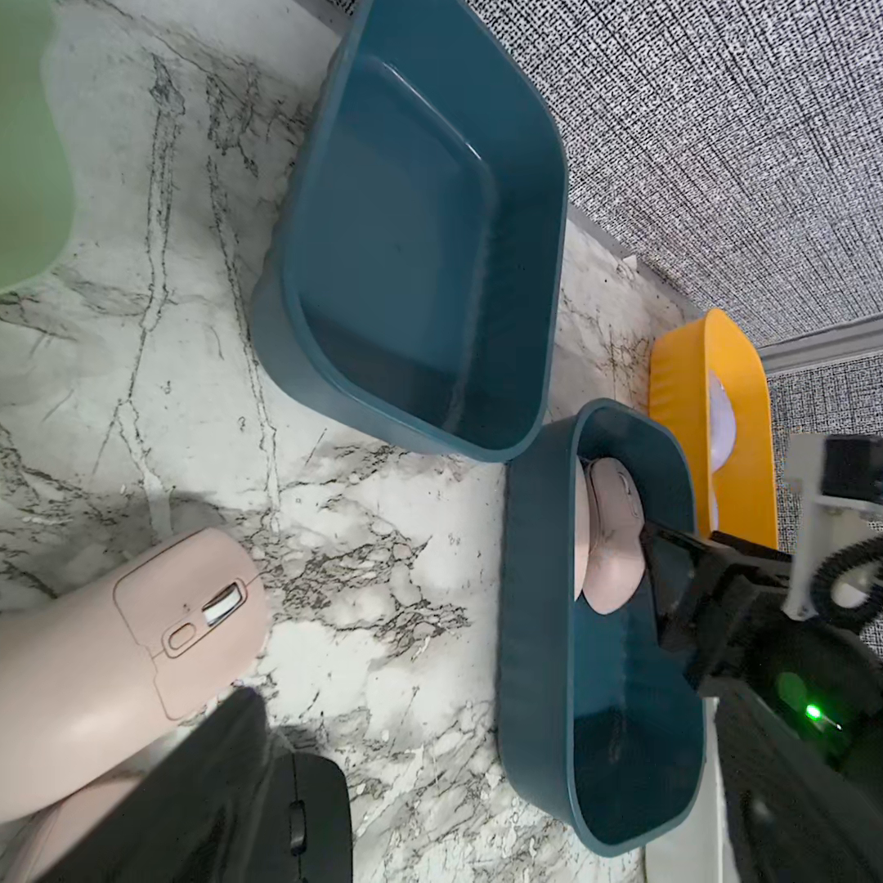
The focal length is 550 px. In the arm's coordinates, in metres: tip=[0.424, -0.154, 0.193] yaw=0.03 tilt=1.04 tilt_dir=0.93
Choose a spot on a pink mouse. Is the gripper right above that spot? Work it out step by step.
Pink mouse: at (63, 683)
Spot straight below the gripper: (178, 641)
Gap right in the picture: about -0.030 m
Gap up in the picture: about -0.009 m
Picture right, in the arm's axes = (cos(yaw), sin(yaw)) = (cos(0.03), sin(0.03)) = (1.000, 0.030)
Picture up, in the arm's axes = (-sin(yaw), cos(yaw)) = (-0.030, 1.000)
Move = gap right * picture right + gap up * picture up = -0.030 * (1.000, 0.030) + (-0.009) * (-0.030, 1.000) = (-0.030, -0.010) m
New position = tip + move = (0.424, -0.154) + (-0.030, -0.010) = (0.394, -0.164) m
Distance to move = sqrt((-0.030)^2 + (-0.010)^2) = 0.032 m
Lined up (within 0.02 m)? 0.032 >= 0.02, so no
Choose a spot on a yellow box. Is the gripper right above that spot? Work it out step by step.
Yellow box: at (705, 346)
Spot straight below the gripper: (178, 641)
Gap right in the picture: about 0.390 m
Gap up in the picture: about 0.197 m
Picture right, in the arm's axes = (cos(yaw), sin(yaw)) = (cos(0.03), sin(0.03)) = (1.000, 0.030)
Picture up, in the arm's axes = (-sin(yaw), cos(yaw)) = (-0.030, 1.000)
Move = gap right * picture right + gap up * picture up = 0.390 * (1.000, 0.030) + 0.197 * (-0.030, 1.000) = (0.384, 0.209) m
New position = tip + move = (0.424, -0.154) + (0.384, 0.209) = (0.808, 0.055) m
Distance to move = sqrt(0.384^2 + 0.209^2) = 0.437 m
Lined up (within 0.02 m)? 0.437 >= 0.02, so no
